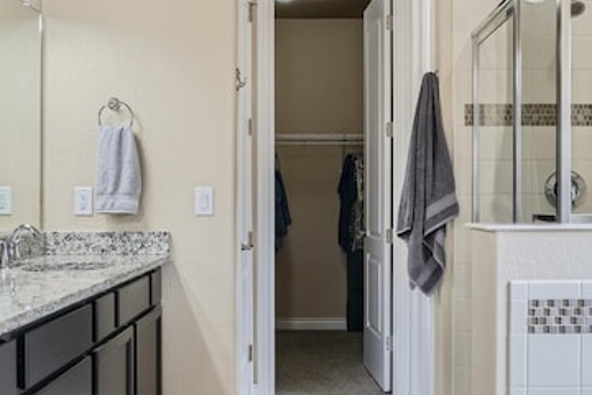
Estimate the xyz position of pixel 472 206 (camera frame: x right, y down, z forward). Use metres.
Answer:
(0.79, 0.04, 2.62)

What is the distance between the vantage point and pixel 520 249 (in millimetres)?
1679

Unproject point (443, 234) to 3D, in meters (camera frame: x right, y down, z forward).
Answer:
(0.67, 0.17, 2.66)

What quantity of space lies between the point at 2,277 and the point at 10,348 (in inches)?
29.5

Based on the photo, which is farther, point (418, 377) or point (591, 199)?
point (418, 377)

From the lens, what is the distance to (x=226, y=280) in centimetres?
262

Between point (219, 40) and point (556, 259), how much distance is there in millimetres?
1703

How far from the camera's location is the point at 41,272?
2169mm

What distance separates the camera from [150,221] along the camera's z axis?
2651mm

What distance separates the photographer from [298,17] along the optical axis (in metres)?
5.17

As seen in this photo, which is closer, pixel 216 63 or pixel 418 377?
pixel 216 63

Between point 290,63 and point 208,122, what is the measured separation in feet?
9.02

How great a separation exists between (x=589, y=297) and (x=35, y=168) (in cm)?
224

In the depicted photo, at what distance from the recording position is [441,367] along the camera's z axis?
8.77 ft

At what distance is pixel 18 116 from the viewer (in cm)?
253

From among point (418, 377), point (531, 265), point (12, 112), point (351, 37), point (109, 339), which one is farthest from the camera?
point (351, 37)

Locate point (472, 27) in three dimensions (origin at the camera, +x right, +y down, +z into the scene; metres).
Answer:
(0.80, -0.76, 2.65)

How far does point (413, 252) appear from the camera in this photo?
8.90ft

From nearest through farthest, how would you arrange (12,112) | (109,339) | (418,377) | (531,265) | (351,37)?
(531,265) < (109,339) < (12,112) < (418,377) < (351,37)

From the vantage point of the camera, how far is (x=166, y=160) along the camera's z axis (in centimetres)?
265

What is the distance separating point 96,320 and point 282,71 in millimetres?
3745

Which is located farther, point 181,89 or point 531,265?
point 181,89

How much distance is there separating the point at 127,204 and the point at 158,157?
0.83 ft
